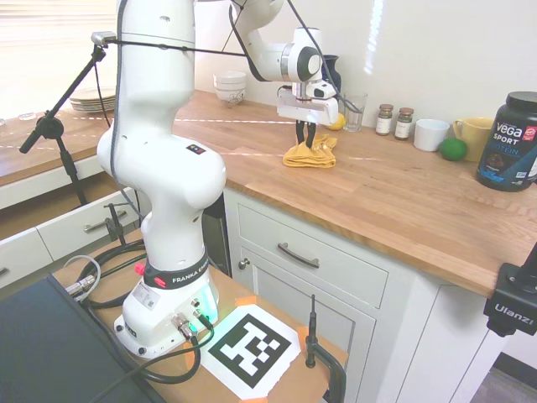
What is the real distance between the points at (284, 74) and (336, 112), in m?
0.203
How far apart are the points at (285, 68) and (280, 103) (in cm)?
20.1
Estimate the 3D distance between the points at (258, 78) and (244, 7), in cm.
27.5
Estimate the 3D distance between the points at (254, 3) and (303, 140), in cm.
49.5
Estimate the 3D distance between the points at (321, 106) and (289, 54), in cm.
19.0
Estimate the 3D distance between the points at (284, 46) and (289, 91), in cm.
18.5
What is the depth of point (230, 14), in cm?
72.5
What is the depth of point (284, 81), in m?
0.883
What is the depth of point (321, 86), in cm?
93.1
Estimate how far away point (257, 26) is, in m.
0.693
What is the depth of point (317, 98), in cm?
94.0
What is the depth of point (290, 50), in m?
0.825
